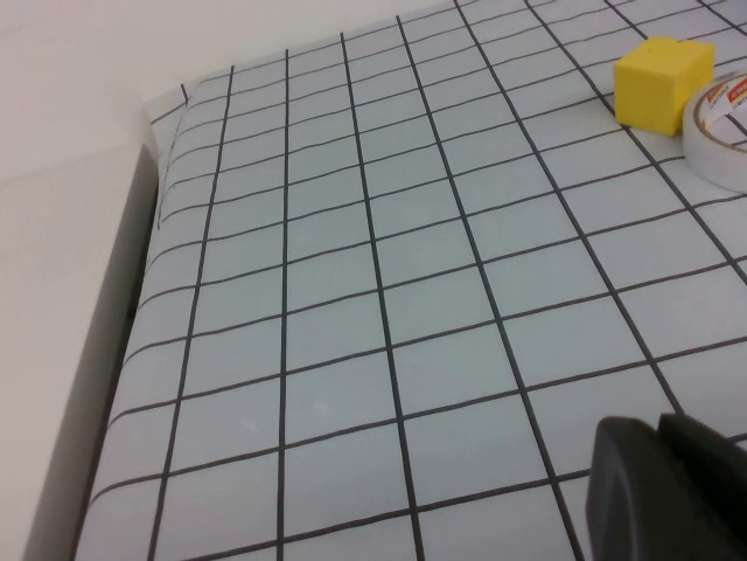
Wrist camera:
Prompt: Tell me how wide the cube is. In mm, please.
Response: 41 mm

